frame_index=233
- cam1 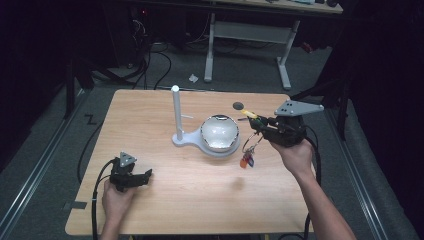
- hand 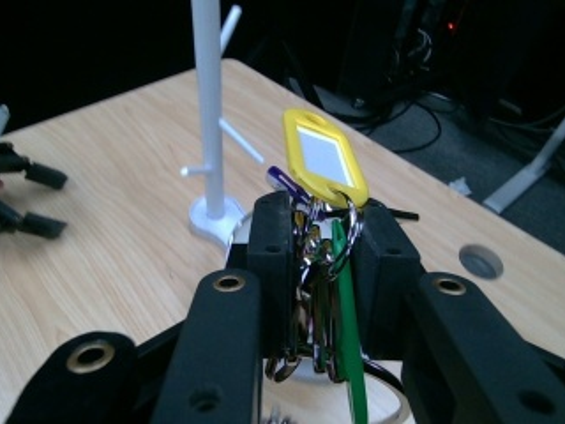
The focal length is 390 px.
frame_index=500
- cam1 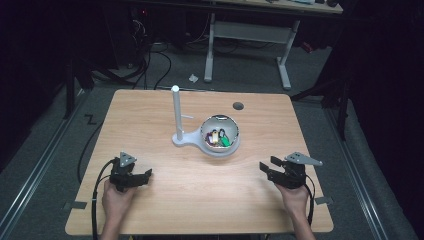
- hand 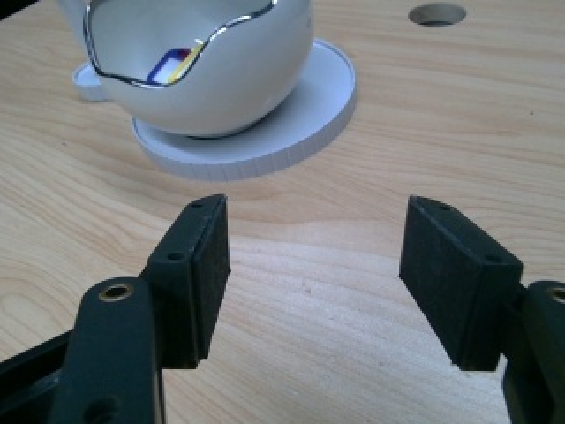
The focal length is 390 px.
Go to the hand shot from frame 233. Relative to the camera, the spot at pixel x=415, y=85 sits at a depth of 1.77 meters.
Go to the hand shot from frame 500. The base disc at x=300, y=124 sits 0.25 meters from the camera.
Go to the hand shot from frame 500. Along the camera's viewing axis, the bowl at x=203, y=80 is 0.19 meters out.
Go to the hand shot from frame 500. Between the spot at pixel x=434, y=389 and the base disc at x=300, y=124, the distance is 0.17 meters.
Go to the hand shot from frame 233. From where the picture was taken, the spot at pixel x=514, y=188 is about 1.47 meters away.
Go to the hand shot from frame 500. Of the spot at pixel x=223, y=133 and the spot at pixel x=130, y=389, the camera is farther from the spot at pixel x=223, y=133.
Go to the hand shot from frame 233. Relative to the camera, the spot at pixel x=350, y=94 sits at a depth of 1.70 meters.
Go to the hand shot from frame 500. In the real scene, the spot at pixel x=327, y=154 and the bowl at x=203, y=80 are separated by 0.09 meters, point to point.
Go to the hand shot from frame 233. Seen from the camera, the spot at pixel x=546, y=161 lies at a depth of 1.47 meters.
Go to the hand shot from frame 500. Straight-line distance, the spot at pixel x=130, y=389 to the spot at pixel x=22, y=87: 0.43 meters.
